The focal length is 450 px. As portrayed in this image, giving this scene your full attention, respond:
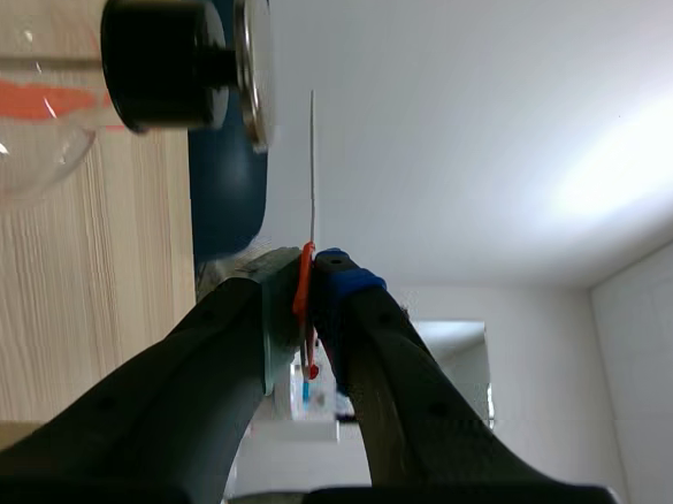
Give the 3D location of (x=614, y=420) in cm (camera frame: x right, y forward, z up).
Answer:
(142.3, 222.7, -86.2)

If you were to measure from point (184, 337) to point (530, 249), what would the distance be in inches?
85.34

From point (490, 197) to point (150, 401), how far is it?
1.708 m

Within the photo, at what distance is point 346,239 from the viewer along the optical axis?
2020mm

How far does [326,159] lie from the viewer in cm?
147.3

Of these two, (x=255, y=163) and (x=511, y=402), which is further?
(x=511, y=402)

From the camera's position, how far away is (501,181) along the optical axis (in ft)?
5.083

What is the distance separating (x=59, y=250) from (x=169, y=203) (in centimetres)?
19.2

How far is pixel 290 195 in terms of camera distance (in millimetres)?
1678

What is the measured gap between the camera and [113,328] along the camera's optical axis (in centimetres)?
35.6

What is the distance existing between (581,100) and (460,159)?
38.7cm

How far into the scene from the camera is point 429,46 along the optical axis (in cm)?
104.8

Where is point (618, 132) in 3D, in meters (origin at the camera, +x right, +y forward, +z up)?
(0.832, 1.285, 0.352)

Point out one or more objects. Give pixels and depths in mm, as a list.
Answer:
- metal plate (252, 65): 118 mm

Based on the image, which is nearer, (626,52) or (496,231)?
(626,52)

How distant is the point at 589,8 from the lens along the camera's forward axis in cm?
93.4

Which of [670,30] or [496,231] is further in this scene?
[496,231]

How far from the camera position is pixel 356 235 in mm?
1979
